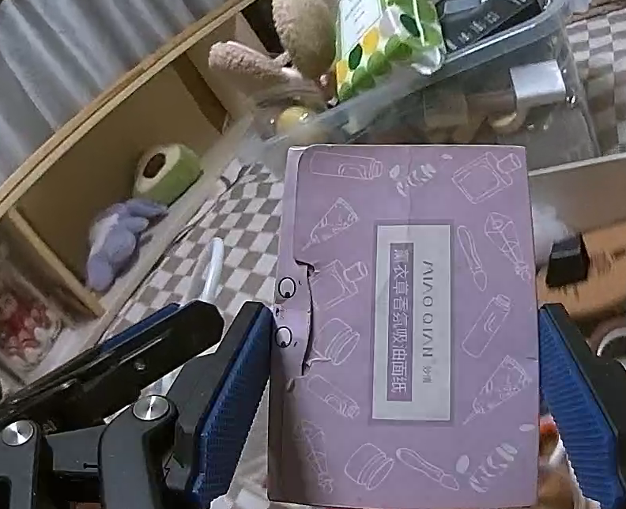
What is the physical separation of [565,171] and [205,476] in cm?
30.7

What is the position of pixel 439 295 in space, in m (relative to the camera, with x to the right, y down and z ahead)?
(0.030, 0.010, 0.113)

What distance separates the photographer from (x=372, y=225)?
12.1cm

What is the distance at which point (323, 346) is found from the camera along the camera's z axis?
11.7cm

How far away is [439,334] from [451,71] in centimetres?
30.9

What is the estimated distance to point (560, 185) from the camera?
1.006 feet

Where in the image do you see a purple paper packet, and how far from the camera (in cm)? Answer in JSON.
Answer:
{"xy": [405, 314], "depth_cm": 11.4}

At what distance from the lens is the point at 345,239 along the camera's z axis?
12.1cm

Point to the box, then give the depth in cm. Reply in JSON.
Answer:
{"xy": [622, 171], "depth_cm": 27.1}

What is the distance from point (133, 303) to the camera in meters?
0.82

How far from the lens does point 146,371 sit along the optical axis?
0.17 m

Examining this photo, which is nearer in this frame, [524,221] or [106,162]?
[524,221]

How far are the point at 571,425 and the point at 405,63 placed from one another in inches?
13.65

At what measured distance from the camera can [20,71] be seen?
0.96 m

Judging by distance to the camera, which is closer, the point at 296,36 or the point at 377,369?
the point at 377,369

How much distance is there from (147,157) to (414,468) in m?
1.06

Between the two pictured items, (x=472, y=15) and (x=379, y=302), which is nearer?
(x=379, y=302)

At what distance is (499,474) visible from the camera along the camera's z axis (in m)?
0.10

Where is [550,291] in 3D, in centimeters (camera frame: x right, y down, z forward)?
(15.3, 2.7, 29.1)
